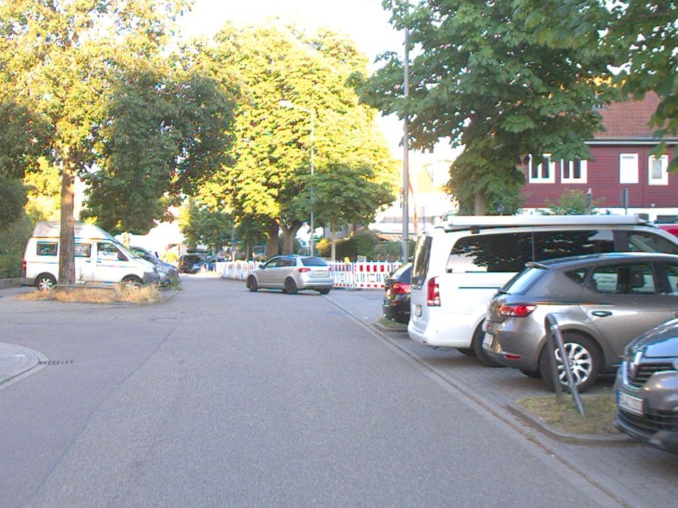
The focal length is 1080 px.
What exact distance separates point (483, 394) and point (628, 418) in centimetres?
401

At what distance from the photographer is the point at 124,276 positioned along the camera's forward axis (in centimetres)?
3758

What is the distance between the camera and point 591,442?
885 centimetres

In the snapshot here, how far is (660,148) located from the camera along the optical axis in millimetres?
10525

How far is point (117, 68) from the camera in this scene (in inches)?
1320

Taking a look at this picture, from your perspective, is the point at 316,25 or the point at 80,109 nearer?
the point at 80,109

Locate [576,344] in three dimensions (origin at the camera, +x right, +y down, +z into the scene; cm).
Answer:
(256, 93, 1180)

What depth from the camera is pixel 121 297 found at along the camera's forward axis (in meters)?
33.6

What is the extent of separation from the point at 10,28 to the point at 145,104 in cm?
510

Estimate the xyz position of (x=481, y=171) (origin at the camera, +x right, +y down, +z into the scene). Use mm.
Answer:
(2898, -1601, 22185)

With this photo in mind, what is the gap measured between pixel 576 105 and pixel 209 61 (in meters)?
16.5

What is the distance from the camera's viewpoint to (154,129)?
32074mm

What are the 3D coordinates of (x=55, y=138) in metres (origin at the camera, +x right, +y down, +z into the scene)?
(-8.26, -3.22, 31.07)

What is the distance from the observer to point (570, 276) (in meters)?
12.0

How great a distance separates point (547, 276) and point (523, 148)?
9.92m

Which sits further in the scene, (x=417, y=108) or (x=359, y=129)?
(x=359, y=129)

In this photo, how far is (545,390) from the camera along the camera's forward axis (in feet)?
39.7

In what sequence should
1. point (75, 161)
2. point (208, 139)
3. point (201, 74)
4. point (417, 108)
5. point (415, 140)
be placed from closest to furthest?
point (417, 108), point (415, 140), point (201, 74), point (75, 161), point (208, 139)

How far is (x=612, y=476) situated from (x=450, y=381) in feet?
18.9

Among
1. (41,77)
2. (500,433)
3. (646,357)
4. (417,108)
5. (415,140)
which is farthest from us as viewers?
(41,77)

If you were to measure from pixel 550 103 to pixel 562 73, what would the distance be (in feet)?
5.75

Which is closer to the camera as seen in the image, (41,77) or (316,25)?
(41,77)

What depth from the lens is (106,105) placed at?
30269mm
